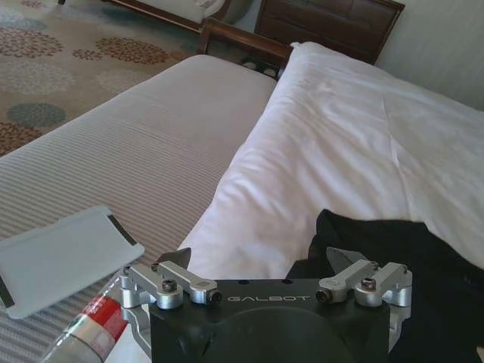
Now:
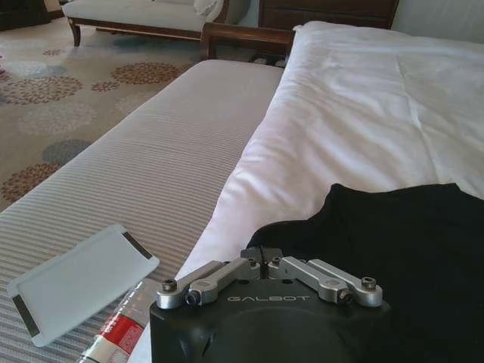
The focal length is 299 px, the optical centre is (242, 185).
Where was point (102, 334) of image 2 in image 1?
[87, 314]
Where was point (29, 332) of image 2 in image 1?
[3, 303]
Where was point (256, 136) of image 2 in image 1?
[255, 145]
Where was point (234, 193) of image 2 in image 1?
[233, 198]
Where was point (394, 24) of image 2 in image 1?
[378, 61]
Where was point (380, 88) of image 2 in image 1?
[367, 122]
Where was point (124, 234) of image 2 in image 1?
[109, 216]
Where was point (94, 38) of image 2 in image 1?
[81, 1]
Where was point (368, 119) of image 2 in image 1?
[355, 150]
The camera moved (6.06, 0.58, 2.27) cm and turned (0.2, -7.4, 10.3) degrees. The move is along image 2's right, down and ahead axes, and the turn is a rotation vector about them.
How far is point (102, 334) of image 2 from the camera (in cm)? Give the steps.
Same point in image 1: (87, 314)
Lens distortion: small
Corrected for the turn = (87, 314) rotated by (-0.2, 7.4, -10.3) degrees = (157, 330)
Parallax in x = 157 - 102 = 55 px
Pixels from centre = 157 - 242 = -85 px
Depth = (focal length · move right - pixels from centre · move ahead) / parallax = (299 · 6.06 - (-85) · 2.27) / 55 = (1811.94 - (-192.95)) / 55 = 2004.89 / 55 = 36.5 cm
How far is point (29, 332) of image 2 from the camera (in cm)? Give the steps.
Same point in image 1: (3, 303)
Lens distortion: small
Corrected for the turn = (3, 303) rotated by (-0.2, 7.4, -10.3) degrees = (82, 329)
Parallax in x = 82 - 29 = 53 px
Pixels from centre = 82 - 242 = -160 px
Depth = (focal length · move right - pixels from centre · move ahead) / parallax = (299 · 6.06 - (-160) · 2.27) / 53 = (1811.94 - (-363.2)) / 53 = 2175.14 / 53 = 41.0 cm
